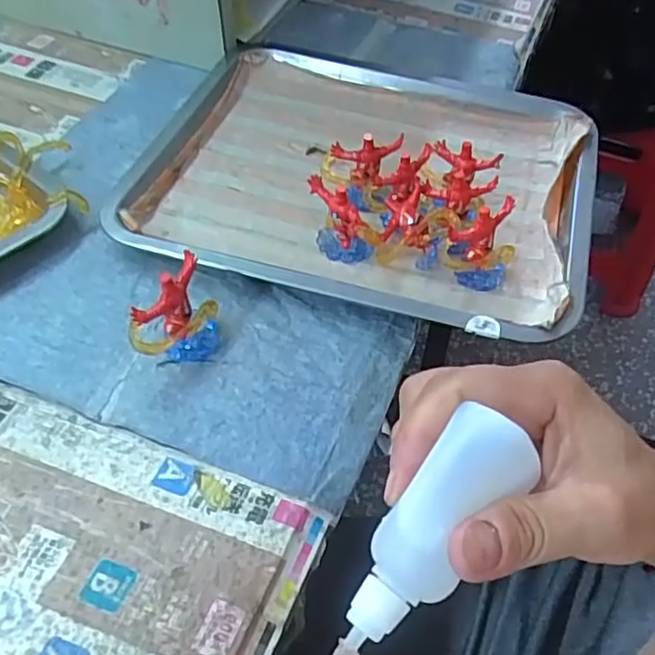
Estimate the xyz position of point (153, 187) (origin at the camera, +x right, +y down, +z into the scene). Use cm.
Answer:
(-11.8, -9.6, 45.5)

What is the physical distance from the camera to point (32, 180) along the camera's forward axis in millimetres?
449

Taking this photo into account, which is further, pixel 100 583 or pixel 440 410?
pixel 100 583

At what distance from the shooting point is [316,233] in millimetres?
438

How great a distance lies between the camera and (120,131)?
1.688ft

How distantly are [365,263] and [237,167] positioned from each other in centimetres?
13.4

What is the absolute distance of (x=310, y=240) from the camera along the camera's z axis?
43.7 centimetres

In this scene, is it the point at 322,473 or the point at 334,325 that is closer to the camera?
the point at 322,473

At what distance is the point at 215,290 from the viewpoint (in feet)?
1.345

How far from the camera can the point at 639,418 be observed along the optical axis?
1.165 m

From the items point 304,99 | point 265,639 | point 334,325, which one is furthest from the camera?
point 304,99

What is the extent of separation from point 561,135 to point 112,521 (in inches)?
16.99

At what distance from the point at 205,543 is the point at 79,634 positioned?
0.063 m

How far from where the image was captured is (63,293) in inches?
16.00

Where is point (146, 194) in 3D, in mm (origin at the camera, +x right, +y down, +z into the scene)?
(-121, -89, 447)

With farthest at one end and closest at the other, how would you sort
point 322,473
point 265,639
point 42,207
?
point 42,207
point 322,473
point 265,639

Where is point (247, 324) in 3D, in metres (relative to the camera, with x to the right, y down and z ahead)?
(-0.047, -0.001, 0.392)

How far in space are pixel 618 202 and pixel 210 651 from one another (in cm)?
156.0

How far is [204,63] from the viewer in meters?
0.566

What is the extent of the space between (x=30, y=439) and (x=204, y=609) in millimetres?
132

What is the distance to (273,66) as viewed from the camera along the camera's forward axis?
55.6 centimetres

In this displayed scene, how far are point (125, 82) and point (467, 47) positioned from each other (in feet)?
1.017

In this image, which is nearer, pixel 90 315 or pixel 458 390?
pixel 458 390
